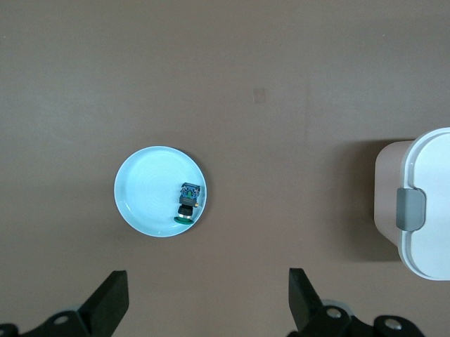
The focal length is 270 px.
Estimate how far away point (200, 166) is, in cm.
55.3
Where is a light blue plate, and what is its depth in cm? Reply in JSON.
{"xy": [150, 178], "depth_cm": 55.5}
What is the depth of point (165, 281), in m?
0.583
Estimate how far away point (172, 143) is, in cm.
54.8
